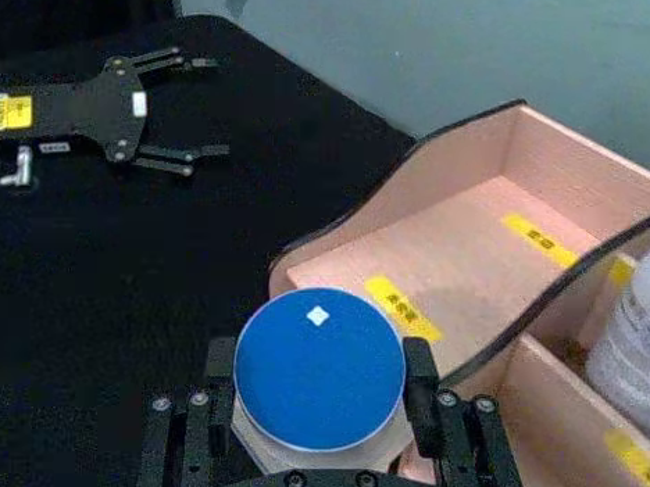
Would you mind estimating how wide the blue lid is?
4.6 cm.
